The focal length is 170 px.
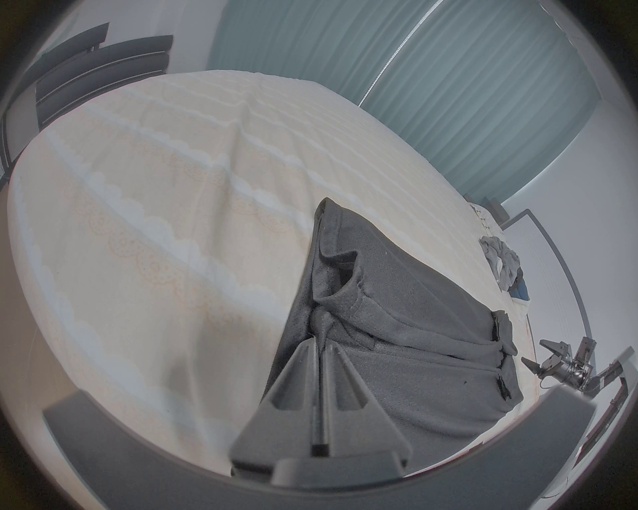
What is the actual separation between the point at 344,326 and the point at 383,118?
5.380 ft

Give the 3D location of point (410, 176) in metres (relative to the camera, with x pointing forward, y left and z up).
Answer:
(0.412, -0.253, 0.213)

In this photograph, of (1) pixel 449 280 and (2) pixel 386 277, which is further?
(1) pixel 449 280

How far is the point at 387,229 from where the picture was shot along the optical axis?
0.20 metres

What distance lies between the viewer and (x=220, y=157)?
130mm

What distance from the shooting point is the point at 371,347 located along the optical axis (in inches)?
4.33

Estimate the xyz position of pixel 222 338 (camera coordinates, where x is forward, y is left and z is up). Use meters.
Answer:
(0.075, 0.048, -0.042)

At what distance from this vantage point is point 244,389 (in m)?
0.07

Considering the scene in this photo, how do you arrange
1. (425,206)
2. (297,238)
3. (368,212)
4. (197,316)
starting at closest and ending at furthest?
(197,316), (297,238), (368,212), (425,206)

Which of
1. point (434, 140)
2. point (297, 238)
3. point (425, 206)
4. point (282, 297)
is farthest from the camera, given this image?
point (434, 140)

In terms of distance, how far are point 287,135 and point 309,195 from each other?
12.2 cm

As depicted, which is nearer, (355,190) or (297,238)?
(297,238)

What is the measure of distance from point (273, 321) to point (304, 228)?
0.253 feet

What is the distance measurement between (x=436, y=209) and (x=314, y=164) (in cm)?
35.8

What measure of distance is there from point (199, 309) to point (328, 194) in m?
0.16

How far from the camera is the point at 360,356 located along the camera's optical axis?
103mm

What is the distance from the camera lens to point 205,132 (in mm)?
138

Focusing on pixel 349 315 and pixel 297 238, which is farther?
pixel 297 238

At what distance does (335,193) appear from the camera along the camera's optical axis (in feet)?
0.62

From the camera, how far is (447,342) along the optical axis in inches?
5.41

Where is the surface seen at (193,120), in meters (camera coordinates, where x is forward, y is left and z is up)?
(0.139, 0.144, 0.156)

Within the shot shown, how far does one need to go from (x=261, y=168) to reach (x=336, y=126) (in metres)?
0.30

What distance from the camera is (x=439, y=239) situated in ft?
0.93
